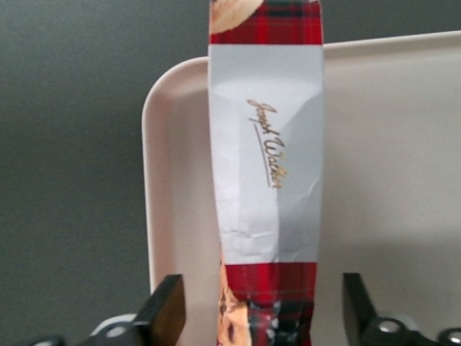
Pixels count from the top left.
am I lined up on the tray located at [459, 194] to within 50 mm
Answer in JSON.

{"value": false}

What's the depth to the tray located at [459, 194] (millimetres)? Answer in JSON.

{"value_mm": 207}

